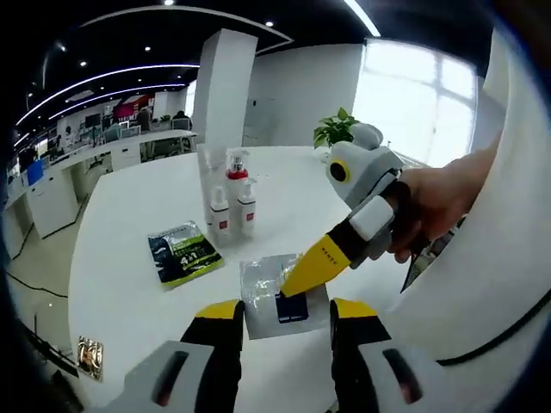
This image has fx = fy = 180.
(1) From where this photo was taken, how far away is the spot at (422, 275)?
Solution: 32.2 centimeters
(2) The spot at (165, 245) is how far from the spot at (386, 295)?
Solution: 42.9 centimeters
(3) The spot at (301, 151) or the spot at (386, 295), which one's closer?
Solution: the spot at (386, 295)
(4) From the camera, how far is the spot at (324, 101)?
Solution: 231.4 centimeters
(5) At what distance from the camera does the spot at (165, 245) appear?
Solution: 29.8 centimeters
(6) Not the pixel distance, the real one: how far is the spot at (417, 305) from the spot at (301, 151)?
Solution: 127.7 centimeters
